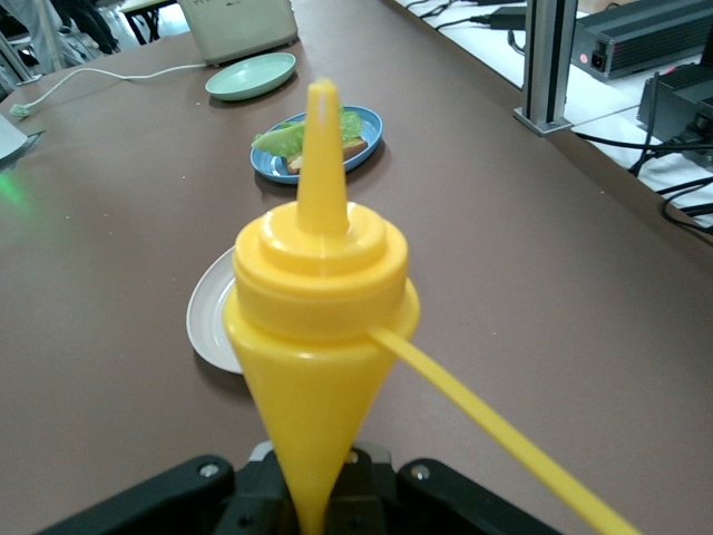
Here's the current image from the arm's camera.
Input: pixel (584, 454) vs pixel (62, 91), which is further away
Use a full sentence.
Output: Of pixel (584, 454) and pixel (62, 91), the one farther from the camera is pixel (62, 91).
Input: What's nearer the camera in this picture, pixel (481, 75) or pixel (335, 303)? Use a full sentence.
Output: Of pixel (481, 75) and pixel (335, 303), the camera is closer to pixel (335, 303).
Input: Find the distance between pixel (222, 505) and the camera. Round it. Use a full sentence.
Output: Pixel (222, 505) sits 4 in from the camera.
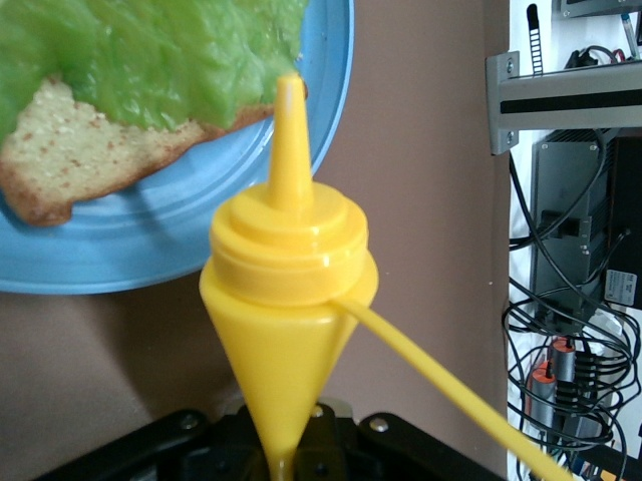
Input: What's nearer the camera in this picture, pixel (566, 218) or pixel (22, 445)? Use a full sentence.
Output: Of pixel (566, 218) and pixel (22, 445), the camera is closer to pixel (22, 445).
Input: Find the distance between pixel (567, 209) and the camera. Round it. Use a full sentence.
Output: Pixel (567, 209) sits 16 in from the camera.
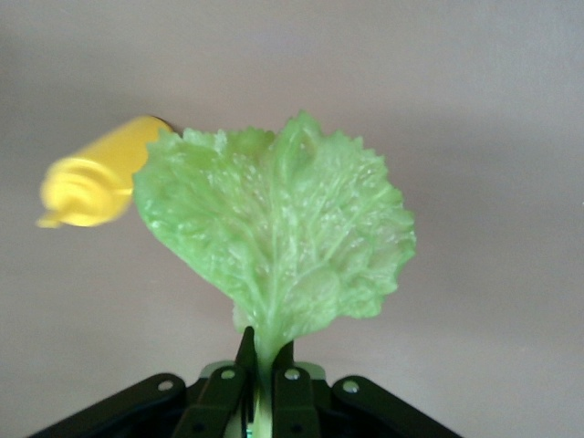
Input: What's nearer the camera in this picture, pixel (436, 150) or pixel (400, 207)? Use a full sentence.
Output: Of pixel (436, 150) and pixel (400, 207), the camera is closer to pixel (400, 207).
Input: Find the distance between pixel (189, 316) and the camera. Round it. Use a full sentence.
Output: Pixel (189, 316) sits 18 in from the camera.
